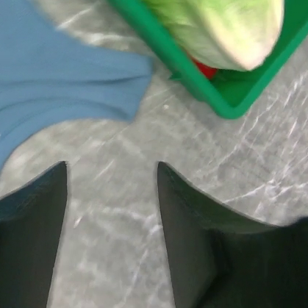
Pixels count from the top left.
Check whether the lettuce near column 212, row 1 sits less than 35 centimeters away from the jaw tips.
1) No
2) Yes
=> 2
